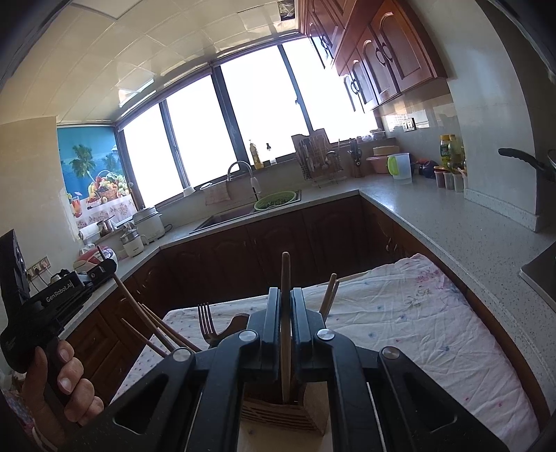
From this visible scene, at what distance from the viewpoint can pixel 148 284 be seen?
121.6cm

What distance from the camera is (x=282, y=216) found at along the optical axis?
126.2cm

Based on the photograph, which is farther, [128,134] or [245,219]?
[128,134]

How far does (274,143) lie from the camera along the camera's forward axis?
5.852 ft

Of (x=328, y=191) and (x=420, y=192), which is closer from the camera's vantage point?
(x=420, y=192)

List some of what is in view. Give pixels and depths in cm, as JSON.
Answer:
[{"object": "wooden holder", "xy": [285, 413], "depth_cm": 17.1}]

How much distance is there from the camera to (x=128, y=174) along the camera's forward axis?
1906 mm

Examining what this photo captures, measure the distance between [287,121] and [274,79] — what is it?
46.3 centimetres

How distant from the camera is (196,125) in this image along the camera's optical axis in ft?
5.827

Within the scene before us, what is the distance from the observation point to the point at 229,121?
1.725 meters

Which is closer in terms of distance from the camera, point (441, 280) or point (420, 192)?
point (441, 280)

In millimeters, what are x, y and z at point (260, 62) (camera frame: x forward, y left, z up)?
(1501, 210, 1665)

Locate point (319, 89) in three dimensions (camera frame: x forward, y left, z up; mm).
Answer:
(1570, -335, 1350)

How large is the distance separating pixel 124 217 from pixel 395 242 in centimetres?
236.3

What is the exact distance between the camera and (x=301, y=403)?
6.04 inches

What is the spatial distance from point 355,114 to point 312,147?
53.3 centimetres

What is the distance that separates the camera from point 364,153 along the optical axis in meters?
1.485

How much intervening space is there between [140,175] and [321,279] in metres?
2.204
